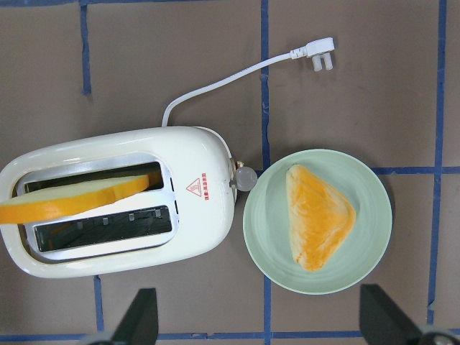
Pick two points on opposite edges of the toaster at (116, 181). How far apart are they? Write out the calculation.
Real size ~ 12.9 cm
Edge pixels: (109, 134), (130, 269)
Apparent size = sqrt((130 - 109)**2 + (269 - 134)**2) = 137 px
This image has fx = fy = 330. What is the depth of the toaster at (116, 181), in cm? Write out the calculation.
Distance = focal length * real size / apparent size = 330 * 12.9 / 137 = 31.1 cm
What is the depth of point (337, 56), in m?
0.444
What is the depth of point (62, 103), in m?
0.456
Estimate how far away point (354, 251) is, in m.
0.463
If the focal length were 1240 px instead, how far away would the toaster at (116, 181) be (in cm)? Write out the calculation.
Distance = focal length * real size / apparent size = 1240 * 12.9 / 137 = 116.8 cm
